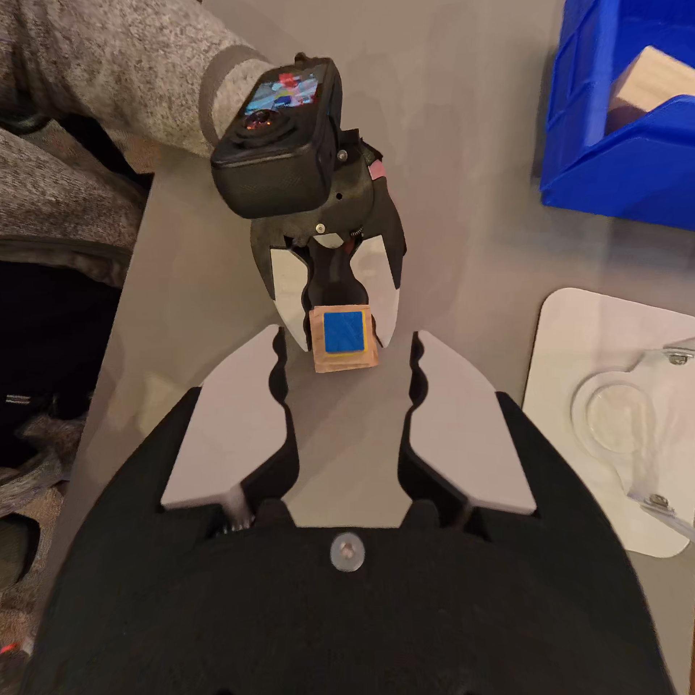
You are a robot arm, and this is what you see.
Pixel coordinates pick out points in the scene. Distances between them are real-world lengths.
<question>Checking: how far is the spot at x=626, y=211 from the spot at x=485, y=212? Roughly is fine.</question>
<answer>13 cm</answer>
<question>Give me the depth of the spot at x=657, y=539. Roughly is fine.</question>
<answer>26 cm</answer>
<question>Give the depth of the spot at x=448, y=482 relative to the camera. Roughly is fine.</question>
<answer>7 cm</answer>
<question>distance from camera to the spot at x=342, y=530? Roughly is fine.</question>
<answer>5 cm</answer>
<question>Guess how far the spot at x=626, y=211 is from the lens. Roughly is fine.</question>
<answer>28 cm</answer>
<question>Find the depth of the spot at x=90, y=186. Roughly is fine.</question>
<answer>28 cm</answer>
